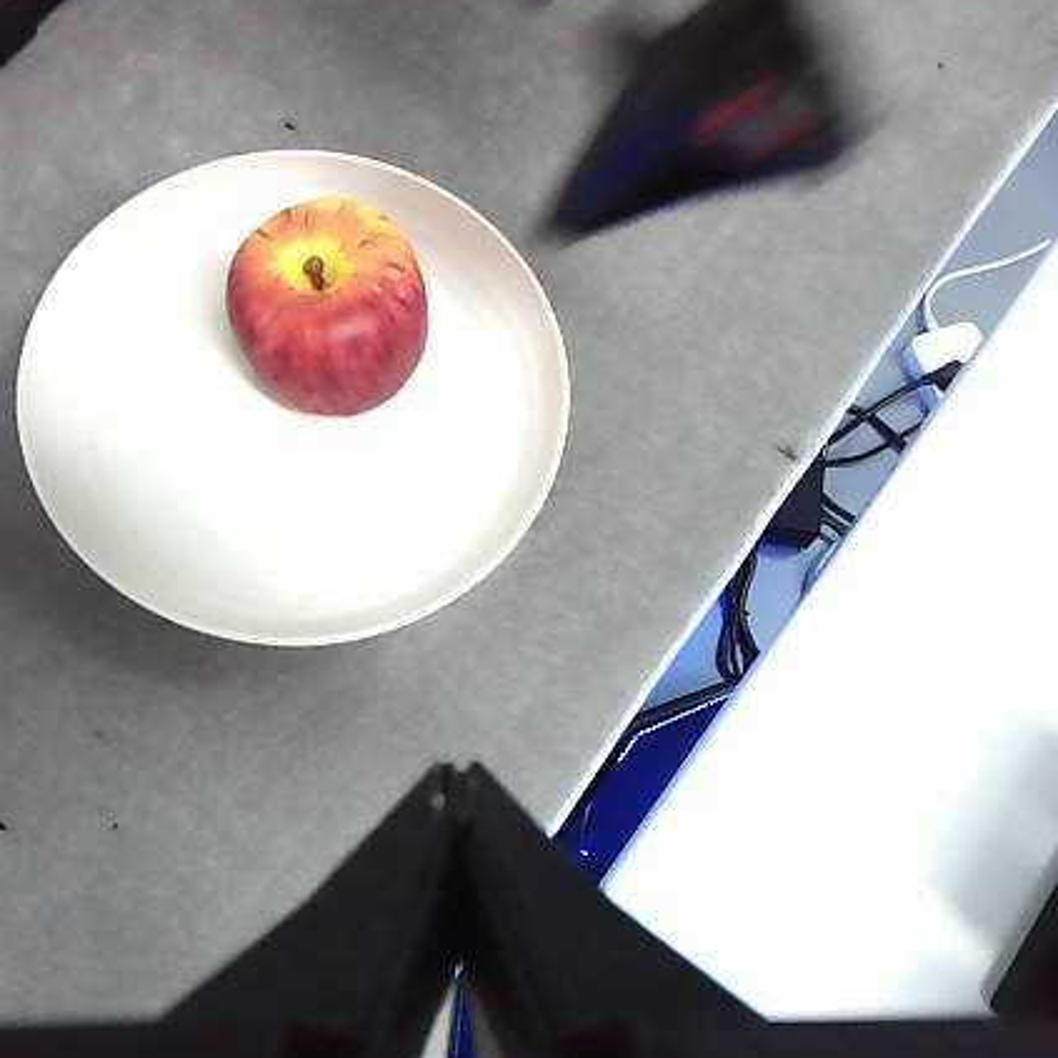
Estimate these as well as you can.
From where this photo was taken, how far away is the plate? 16.6 in from the camera.
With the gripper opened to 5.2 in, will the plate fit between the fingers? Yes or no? no
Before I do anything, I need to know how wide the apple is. Best guess: 2.7 in.
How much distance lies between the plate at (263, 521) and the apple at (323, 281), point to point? Straight line: 3.5 in.
